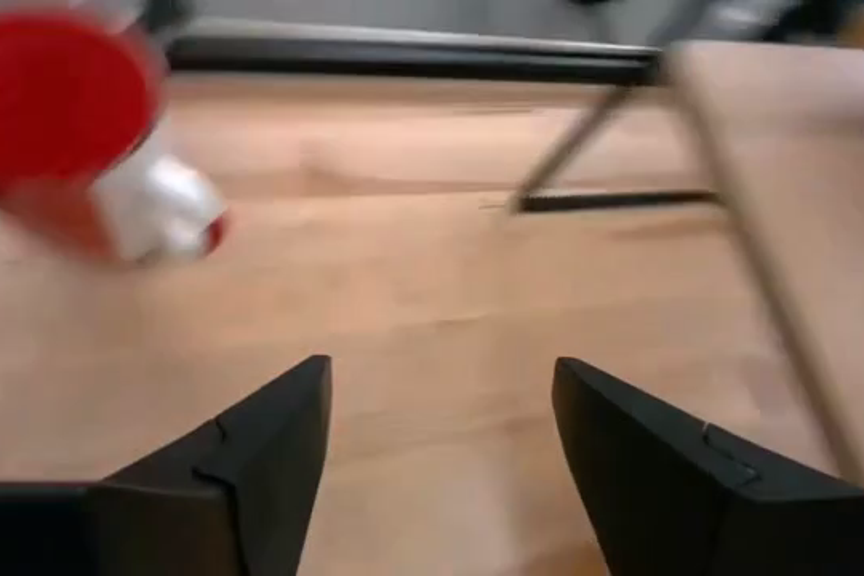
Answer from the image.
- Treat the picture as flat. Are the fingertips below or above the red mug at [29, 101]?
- below
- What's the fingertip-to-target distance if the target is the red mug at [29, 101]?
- approx. 209 millimetres
